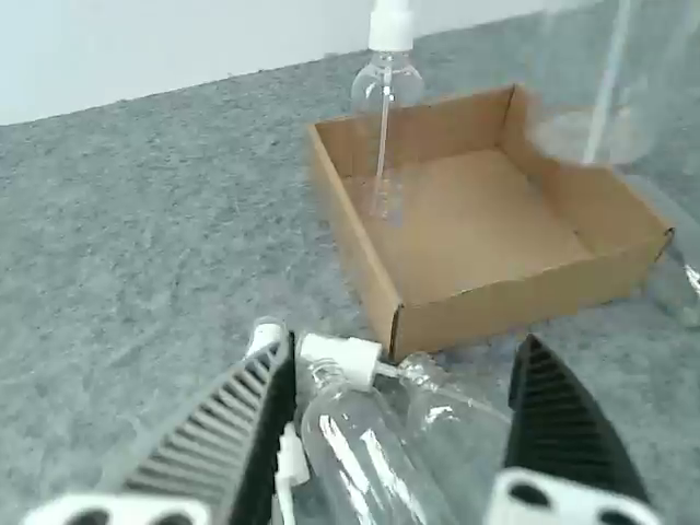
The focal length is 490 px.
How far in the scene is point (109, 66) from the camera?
49.9cm

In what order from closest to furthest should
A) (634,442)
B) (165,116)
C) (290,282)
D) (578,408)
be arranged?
(578,408) → (634,442) → (290,282) → (165,116)

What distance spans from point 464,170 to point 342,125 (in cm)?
11.3

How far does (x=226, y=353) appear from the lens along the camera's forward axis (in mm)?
318

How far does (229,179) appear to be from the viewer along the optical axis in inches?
16.69

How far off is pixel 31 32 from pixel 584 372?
1.764 feet

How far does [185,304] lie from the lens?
0.34 meters

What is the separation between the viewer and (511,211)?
0.39 meters

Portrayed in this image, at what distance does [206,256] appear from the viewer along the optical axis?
371 millimetres

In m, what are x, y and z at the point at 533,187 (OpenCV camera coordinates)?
(0.151, -0.066, 0.406)

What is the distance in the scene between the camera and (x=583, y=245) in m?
0.36

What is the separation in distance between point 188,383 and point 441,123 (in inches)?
10.77

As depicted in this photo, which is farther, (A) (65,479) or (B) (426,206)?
(B) (426,206)

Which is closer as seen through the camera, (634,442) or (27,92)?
(634,442)

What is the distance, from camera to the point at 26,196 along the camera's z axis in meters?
0.42

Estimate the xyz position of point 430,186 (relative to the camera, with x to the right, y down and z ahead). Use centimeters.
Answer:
(6.8, -6.8, 41.3)

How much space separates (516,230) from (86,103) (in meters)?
0.45

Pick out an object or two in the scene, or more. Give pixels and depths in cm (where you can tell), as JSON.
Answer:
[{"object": "held bottle", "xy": [595, 88]}, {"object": "bottles", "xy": [361, 448]}, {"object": "cardboard box", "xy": [503, 300], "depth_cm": 28.3}, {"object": "upright bottle", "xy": [385, 88]}]
